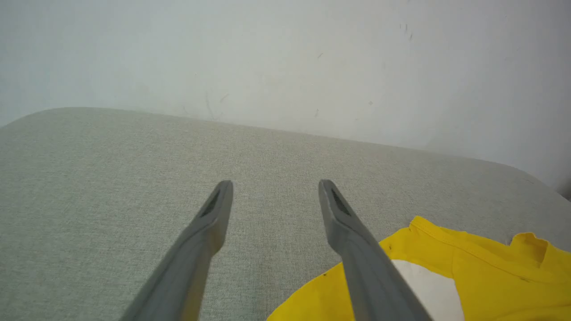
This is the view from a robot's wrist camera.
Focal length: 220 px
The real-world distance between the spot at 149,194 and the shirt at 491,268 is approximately 33.9 cm.
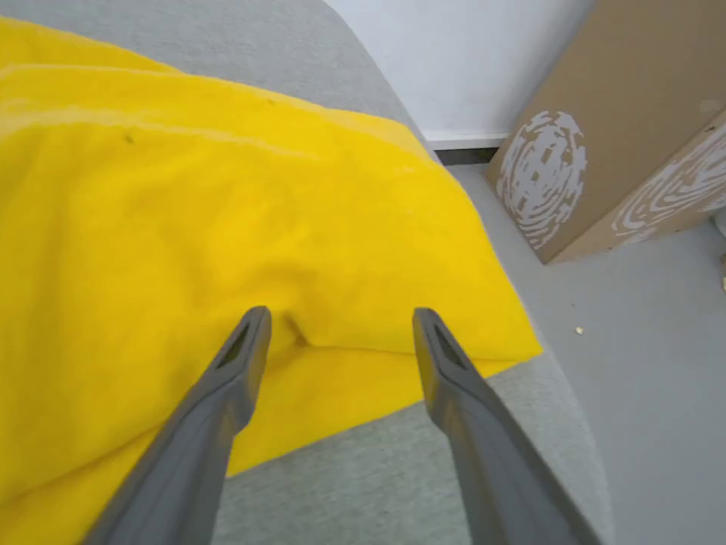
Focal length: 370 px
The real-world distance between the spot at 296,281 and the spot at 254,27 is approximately 25.5 cm.
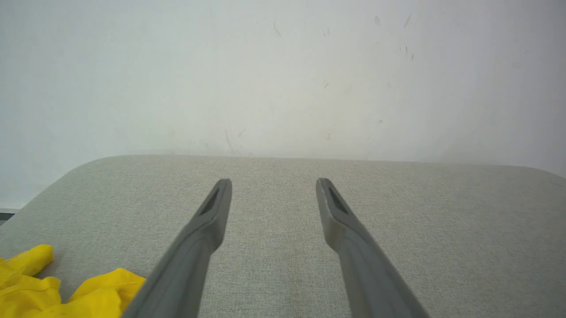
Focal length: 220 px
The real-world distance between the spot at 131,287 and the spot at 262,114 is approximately 42.8 cm.
